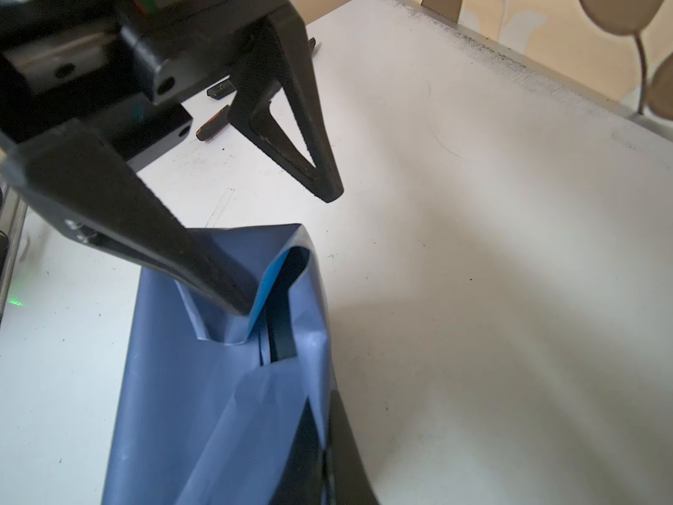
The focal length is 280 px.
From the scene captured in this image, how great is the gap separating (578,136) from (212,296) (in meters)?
0.36

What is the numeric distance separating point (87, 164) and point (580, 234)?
32.1 cm

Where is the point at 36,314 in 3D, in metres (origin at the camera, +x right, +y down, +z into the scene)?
(-0.366, 0.071, 0.326)

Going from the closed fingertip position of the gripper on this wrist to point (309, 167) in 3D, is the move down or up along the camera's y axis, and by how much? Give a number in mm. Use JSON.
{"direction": "up", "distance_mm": 95}

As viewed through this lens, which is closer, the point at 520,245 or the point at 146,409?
the point at 146,409

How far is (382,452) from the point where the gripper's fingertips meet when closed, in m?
0.14

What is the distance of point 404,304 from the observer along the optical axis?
246mm

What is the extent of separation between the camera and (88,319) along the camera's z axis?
306mm

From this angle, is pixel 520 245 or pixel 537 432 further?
pixel 520 245

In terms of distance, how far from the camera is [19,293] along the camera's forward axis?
0.35m

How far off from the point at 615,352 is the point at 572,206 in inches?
4.63

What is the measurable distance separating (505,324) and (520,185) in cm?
13.2

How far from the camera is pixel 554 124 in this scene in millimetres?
303

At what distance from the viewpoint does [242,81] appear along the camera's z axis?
143 millimetres

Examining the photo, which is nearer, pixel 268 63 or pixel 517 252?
pixel 268 63

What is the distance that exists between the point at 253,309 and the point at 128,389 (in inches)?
2.31

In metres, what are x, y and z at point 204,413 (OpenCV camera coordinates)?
(-0.052, 0.059, 0.109)

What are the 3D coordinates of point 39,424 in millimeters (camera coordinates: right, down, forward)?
(-286, 154, 260)

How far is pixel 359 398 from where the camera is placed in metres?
0.22

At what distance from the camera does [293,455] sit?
2.68 inches

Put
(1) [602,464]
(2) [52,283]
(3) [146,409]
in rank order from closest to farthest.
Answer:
1. (3) [146,409]
2. (1) [602,464]
3. (2) [52,283]

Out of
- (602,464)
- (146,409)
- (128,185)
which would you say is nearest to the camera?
(128,185)

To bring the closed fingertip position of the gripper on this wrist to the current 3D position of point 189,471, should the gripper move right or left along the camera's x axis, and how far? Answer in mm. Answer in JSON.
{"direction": "left", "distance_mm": 47}

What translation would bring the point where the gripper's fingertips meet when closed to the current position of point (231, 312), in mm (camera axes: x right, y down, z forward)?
(-40, -24, 25)

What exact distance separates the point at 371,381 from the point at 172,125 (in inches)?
8.12

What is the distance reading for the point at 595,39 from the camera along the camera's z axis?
0.31m

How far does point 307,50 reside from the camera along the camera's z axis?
0.13m
